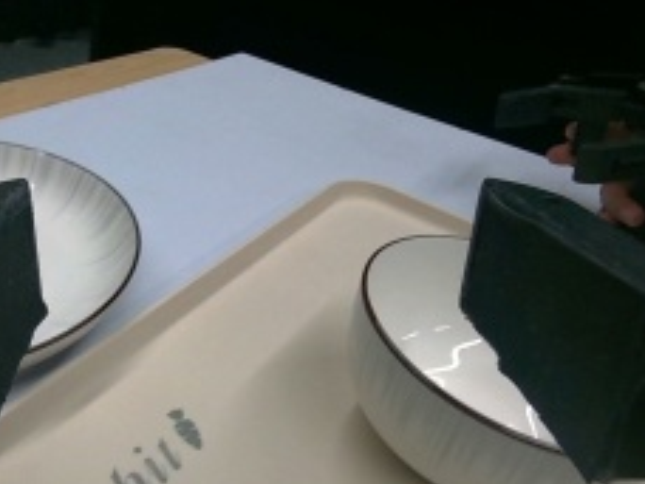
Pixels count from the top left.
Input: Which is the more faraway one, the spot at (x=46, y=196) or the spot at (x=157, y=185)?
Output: spot at (x=157, y=185)
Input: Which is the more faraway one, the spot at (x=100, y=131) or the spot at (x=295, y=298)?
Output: spot at (x=100, y=131)
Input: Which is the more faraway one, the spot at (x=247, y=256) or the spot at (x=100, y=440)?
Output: spot at (x=247, y=256)
